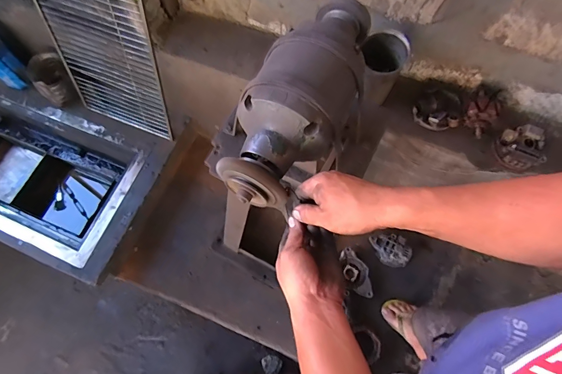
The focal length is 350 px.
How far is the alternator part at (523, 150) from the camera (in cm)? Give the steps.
Opposite edges: (493, 146), (545, 146)
Physical size: about 13.3 cm
Size in pixels = 545 - 493 = 52 px
Depth = focal length * physical size / size in pixels = 350 * 13.3 / 52 = 89.5 cm
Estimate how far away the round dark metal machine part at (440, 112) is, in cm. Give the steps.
Opposite edges: (412, 109), (462, 109)
Physical size: about 14.4 cm
Size in pixels = 462 - 412 = 50 px
Depth = focal length * physical size / size in pixels = 350 * 14.4 / 50 = 100.8 cm
